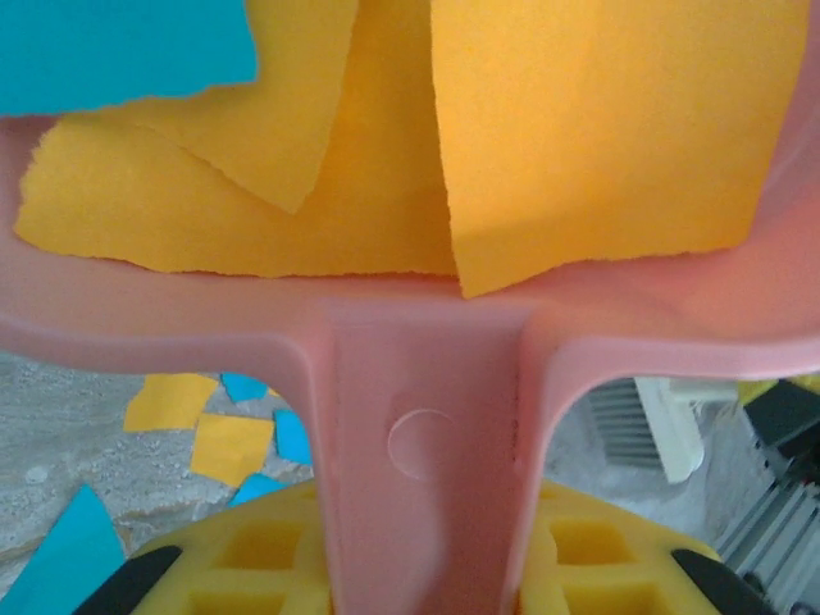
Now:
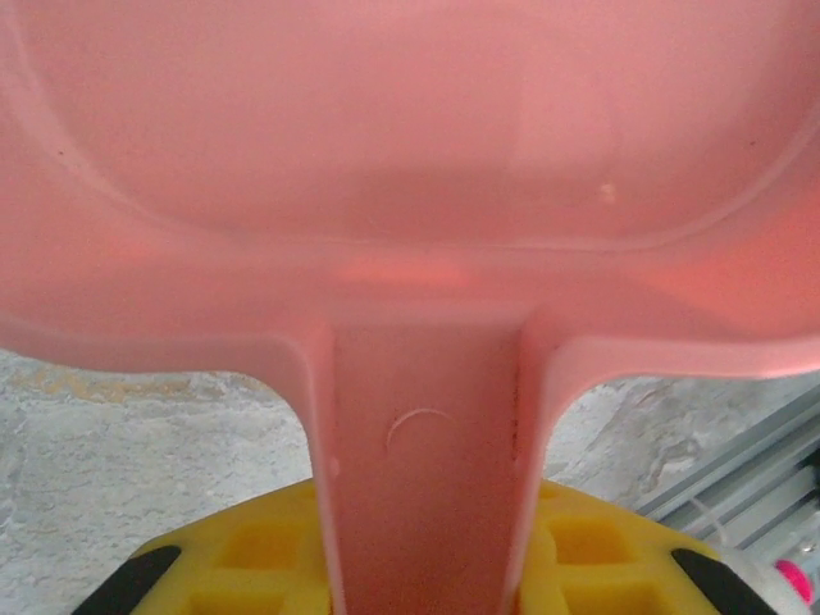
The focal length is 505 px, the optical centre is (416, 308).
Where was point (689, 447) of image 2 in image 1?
out of view
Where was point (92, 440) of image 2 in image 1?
out of view
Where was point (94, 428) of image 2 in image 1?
out of view
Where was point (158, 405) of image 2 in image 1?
out of view
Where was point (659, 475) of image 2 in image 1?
out of view
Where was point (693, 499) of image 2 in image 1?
out of view
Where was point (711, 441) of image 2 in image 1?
out of view
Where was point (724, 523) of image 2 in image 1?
out of view
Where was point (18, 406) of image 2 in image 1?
out of view
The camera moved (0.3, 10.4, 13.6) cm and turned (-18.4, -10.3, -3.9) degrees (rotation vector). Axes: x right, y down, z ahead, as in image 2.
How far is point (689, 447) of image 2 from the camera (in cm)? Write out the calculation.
Match in image 1: out of view, so can't triangulate
Depth by eye ≈ 35.8 cm
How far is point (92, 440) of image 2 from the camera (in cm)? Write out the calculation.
Match in image 1: out of view, so can't triangulate
Depth by eye ≈ 22.8 cm
